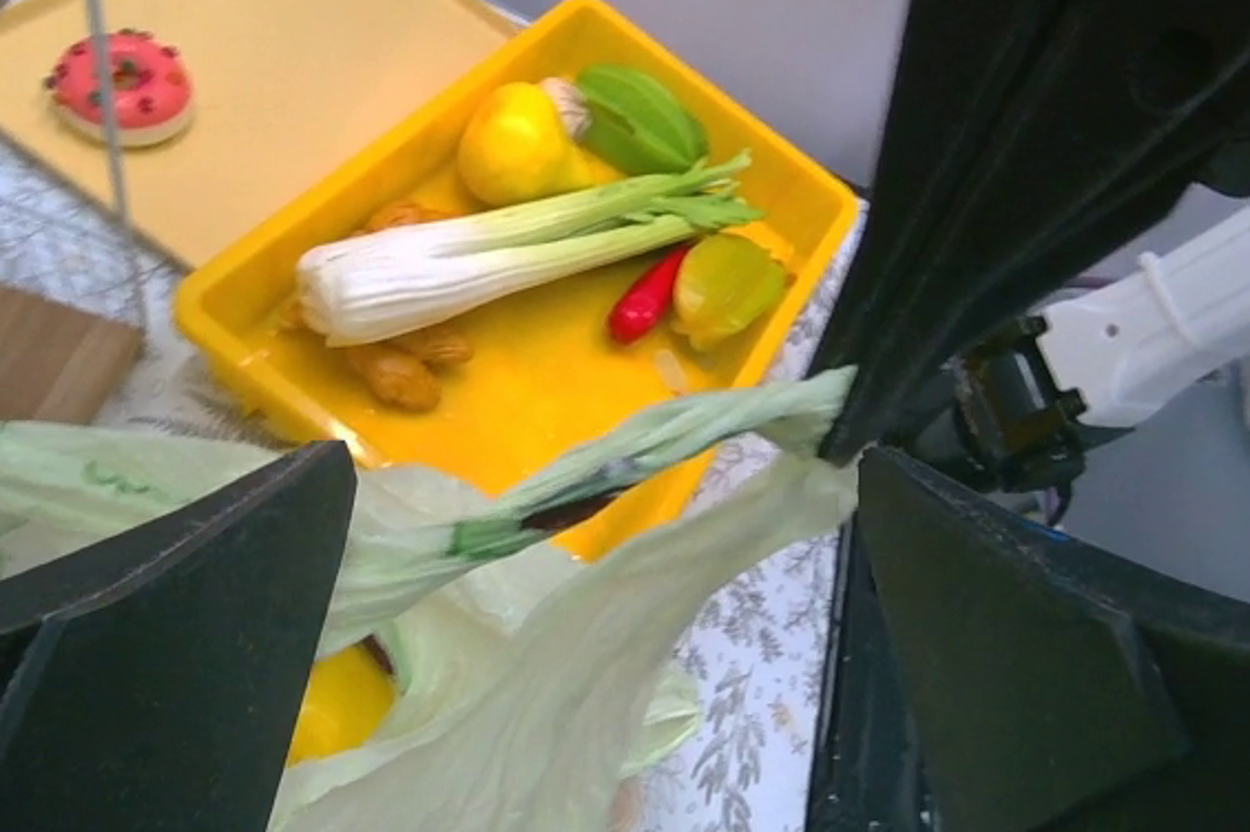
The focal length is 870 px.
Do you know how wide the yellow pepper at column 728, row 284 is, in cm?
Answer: ~5.7 centimetres.
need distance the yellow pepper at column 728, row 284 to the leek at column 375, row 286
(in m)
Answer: ~0.220 metres.
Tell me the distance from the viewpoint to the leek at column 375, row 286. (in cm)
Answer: ~41.2 centimetres.
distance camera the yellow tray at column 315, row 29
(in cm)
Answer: ~56.6 centimetres.
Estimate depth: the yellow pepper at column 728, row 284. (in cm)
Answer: ~53.2 centimetres.
